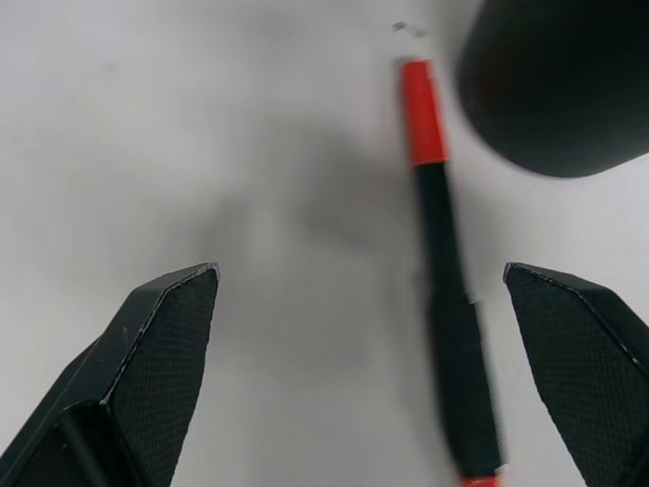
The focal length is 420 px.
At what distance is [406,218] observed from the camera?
5.07 inches

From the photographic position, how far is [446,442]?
116 millimetres

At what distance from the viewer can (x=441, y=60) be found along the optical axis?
13.8 centimetres

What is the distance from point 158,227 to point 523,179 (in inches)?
4.51

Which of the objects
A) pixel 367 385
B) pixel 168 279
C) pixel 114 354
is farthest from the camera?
pixel 367 385

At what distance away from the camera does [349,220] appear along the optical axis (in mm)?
128

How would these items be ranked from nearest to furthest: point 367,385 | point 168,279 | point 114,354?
point 114,354, point 168,279, point 367,385

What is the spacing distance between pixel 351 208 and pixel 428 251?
0.087 feet

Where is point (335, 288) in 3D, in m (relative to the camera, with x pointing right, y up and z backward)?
(0.003, -0.013, -0.123)

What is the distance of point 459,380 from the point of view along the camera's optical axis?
0.372 ft

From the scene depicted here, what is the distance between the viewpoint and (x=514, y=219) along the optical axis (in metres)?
0.13

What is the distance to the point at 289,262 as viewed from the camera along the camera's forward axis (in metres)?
0.12

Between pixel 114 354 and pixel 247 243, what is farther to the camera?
pixel 247 243

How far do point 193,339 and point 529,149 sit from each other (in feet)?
0.35

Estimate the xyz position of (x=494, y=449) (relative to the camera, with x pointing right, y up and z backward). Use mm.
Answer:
(45, -55, -110)

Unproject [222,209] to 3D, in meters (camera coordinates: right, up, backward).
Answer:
(-0.031, 0.010, -0.127)

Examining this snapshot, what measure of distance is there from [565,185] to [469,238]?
37mm

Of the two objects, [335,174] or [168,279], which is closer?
[168,279]

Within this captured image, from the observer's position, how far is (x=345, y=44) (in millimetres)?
138

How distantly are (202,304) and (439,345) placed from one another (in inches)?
2.63

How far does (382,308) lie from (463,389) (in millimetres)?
31

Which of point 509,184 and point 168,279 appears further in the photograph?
point 509,184

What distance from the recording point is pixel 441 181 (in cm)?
12.9
